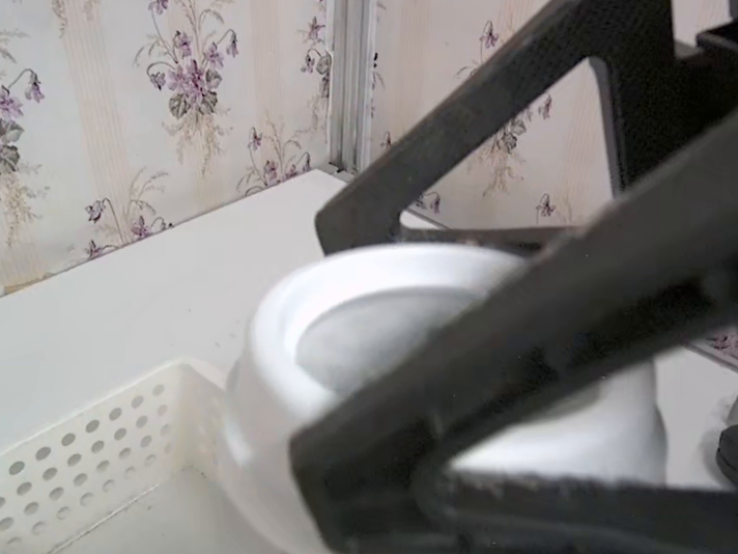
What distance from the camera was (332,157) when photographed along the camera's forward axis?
97.8 cm

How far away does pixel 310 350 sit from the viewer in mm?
108

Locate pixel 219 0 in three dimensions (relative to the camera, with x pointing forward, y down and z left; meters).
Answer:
(0.779, -0.256, 0.146)

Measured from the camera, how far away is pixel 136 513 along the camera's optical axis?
0.459 metres

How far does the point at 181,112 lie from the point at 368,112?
25.9cm

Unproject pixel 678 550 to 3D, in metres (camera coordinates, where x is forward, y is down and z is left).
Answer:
(0.070, 0.028, -0.034)

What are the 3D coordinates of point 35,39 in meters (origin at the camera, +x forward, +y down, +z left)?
(0.655, -0.179, 0.274)

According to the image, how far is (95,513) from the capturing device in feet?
1.465

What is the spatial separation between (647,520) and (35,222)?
2.326ft

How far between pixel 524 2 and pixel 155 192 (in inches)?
16.96

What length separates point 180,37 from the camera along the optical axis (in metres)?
0.759

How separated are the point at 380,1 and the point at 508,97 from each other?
801 mm

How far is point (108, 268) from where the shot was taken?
0.696 m

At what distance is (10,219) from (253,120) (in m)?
0.287

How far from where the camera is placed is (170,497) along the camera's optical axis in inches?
18.53

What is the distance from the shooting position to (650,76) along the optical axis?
5.11 inches

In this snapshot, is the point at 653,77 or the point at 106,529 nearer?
the point at 653,77

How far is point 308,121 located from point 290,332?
843 millimetres

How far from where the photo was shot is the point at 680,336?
61 mm
